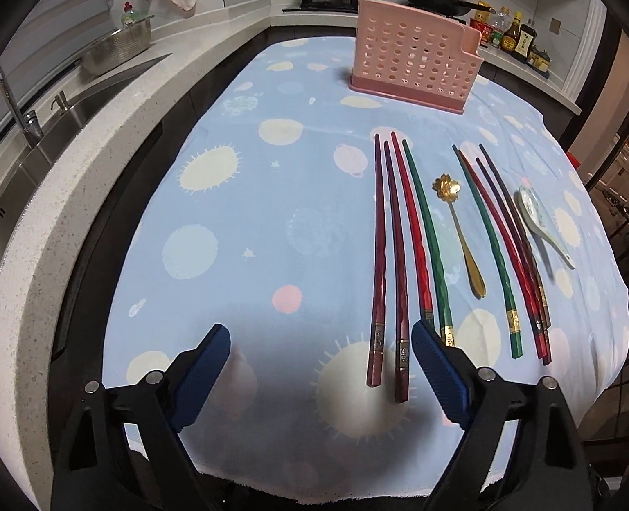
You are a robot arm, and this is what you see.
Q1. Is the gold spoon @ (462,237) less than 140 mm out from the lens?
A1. Nope

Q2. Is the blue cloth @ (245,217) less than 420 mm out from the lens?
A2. Yep

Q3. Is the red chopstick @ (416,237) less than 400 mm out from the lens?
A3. Yep

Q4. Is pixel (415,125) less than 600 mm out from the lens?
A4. Yep

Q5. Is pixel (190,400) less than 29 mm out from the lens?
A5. Nope

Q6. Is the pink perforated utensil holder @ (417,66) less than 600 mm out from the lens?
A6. Yep

